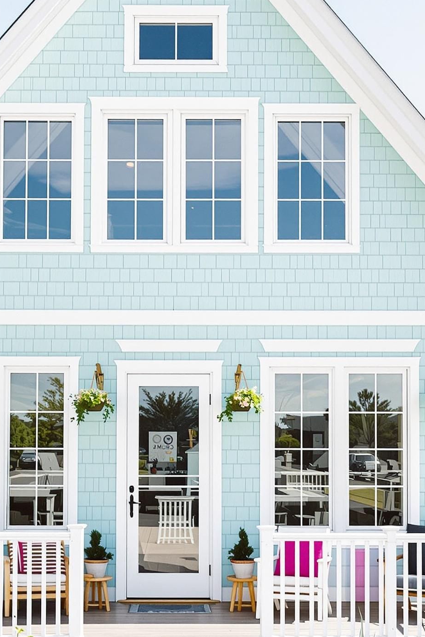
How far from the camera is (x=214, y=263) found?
31.6 ft

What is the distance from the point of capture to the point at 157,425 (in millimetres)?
9600

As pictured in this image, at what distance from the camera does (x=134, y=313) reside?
9557 mm

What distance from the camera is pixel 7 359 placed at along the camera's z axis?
947 centimetres

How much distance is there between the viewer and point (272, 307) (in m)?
9.62

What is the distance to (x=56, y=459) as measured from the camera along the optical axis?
31.4 feet

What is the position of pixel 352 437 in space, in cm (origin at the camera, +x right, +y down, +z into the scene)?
(151, 127, 965)

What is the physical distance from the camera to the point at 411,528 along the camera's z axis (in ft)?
30.8

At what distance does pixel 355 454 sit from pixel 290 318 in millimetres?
1615

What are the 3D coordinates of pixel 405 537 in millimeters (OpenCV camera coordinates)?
(1627, 1847, 7641)

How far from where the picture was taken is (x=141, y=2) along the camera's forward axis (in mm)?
9637

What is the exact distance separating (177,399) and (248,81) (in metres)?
3.57

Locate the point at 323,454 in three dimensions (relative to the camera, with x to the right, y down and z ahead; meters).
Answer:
(1.20, 1.46, 9.69)

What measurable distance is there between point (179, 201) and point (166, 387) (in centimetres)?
203

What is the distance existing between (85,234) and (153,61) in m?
2.06

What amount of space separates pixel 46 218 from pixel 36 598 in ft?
12.9

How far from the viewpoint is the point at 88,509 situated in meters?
9.49

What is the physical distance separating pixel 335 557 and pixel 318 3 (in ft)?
19.0
